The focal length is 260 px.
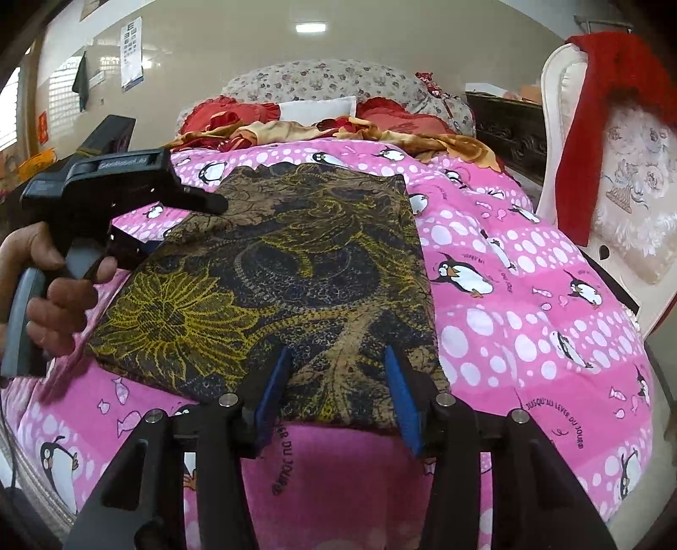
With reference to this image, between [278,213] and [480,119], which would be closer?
[278,213]

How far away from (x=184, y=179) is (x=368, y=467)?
0.447 m

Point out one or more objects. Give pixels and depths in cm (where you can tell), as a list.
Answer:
- pink penguin-print quilt [528, 321]: 16.0 cm
- red cloth [600, 110]

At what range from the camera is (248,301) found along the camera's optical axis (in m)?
0.129

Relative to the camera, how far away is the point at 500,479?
1.86 inches

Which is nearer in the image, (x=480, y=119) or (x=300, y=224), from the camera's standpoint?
(x=300, y=224)

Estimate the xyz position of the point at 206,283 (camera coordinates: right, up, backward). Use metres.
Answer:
(-0.078, 0.000, -0.138)

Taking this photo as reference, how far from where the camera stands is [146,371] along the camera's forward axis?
103 millimetres

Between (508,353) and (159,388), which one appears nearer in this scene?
(159,388)

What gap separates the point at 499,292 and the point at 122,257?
311 mm

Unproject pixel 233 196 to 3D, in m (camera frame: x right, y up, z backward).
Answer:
(-0.111, 0.091, -0.246)

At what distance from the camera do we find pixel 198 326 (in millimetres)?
119

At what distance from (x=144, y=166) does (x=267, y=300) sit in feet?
0.360

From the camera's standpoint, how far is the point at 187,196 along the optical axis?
147 millimetres

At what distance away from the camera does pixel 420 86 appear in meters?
0.853

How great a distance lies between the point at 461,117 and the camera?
2.896ft

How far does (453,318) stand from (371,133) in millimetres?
449

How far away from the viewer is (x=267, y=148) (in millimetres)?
361
